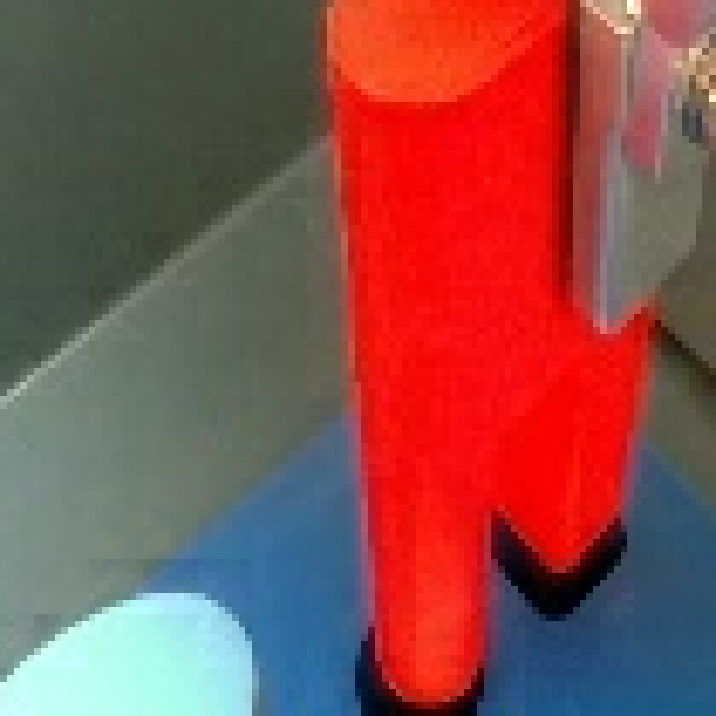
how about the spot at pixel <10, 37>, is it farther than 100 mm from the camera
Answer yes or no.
Yes.
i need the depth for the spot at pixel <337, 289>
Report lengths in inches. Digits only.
11.8
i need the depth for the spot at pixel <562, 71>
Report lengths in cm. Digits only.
12.2
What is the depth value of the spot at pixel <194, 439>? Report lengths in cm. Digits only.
27.7
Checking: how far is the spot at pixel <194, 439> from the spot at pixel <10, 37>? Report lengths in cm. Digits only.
8.4
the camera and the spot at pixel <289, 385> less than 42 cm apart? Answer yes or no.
Yes.
